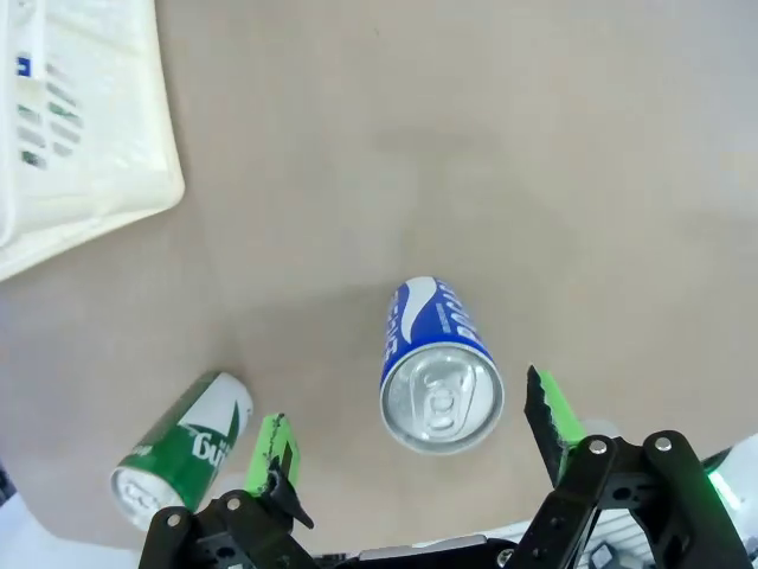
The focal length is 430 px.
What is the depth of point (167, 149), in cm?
26.7
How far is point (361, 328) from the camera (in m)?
0.30
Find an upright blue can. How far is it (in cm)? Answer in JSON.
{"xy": [437, 357], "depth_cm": 17.0}
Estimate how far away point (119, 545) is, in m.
0.38
